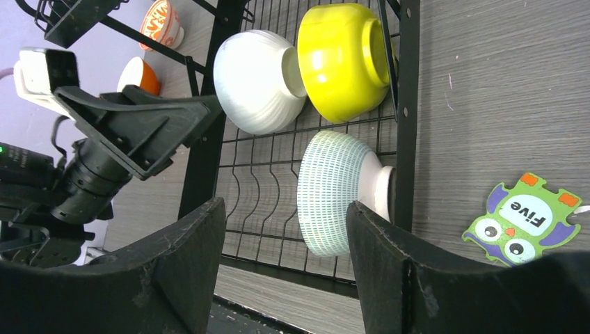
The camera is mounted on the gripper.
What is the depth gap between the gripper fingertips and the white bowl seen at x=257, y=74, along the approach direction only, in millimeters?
187
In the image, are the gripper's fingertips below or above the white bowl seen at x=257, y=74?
Below.
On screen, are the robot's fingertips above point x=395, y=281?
Yes.
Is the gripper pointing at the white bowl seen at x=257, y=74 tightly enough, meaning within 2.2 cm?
No.
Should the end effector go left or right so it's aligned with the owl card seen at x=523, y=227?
right
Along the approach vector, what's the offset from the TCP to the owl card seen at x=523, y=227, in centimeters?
2.4
